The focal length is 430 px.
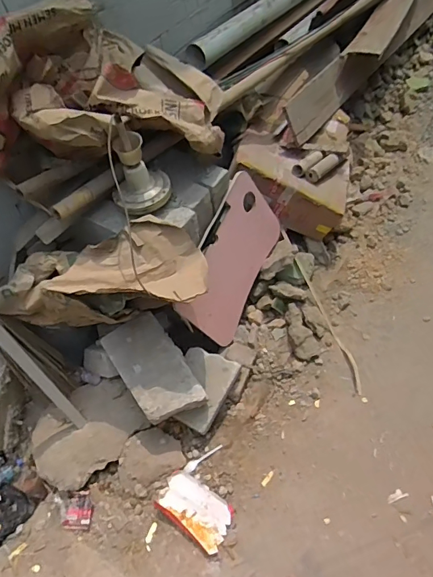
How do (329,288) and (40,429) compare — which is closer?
(40,429)

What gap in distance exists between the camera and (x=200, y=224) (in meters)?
1.44

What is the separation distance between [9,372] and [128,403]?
1.325 ft

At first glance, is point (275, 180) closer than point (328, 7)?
Yes

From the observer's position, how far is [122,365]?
1399 mm

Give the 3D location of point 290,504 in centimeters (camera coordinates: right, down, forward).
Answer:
(23.3, 68.3, 136.5)

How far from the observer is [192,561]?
50.44 inches

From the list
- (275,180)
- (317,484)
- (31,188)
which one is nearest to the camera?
(31,188)

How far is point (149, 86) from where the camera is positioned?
55.29 inches

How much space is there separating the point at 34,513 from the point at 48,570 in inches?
6.84

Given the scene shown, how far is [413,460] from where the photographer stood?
140.8 cm

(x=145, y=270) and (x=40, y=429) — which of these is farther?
(x=40, y=429)

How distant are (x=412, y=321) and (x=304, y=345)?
0.46m

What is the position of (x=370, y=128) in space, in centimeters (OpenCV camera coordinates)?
(77.8, -80.9, 217.8)

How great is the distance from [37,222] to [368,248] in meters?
1.33

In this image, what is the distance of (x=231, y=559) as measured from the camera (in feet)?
4.20

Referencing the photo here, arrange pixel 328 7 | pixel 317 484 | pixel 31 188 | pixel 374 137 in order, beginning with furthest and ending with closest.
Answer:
1. pixel 374 137
2. pixel 328 7
3. pixel 317 484
4. pixel 31 188

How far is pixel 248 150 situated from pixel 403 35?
1.29 m

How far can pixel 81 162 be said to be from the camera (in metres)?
1.33

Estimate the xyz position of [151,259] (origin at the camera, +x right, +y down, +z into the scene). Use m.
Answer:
(-0.197, -0.088, 1.305)

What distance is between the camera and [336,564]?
1.25 m

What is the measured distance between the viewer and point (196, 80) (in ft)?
4.87

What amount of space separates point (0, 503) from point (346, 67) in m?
2.21
